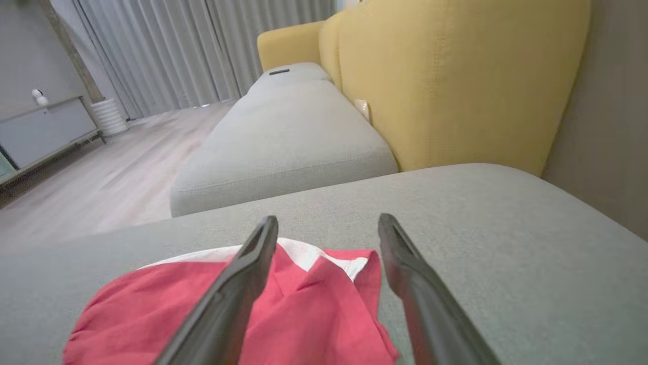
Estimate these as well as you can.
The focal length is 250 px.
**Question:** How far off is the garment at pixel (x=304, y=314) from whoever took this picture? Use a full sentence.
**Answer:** The distance from the camera to the garment at pixel (x=304, y=314) is 17.1 cm.

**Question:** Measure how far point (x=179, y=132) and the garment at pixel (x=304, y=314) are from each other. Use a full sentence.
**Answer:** The segment joining point (x=179, y=132) and the garment at pixel (x=304, y=314) has a length of 271.8 cm.

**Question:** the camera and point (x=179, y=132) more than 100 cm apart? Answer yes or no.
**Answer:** yes

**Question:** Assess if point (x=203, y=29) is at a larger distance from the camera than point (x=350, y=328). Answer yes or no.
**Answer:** yes

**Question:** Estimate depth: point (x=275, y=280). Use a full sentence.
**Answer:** Point (x=275, y=280) is at a depth of 22.3 cm.

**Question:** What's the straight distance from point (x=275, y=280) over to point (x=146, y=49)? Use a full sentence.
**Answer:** From point (x=275, y=280) to point (x=146, y=49) it is 403.1 cm.

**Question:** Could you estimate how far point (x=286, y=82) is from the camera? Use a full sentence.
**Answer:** The camera sees point (x=286, y=82) at a depth of 139.1 cm.

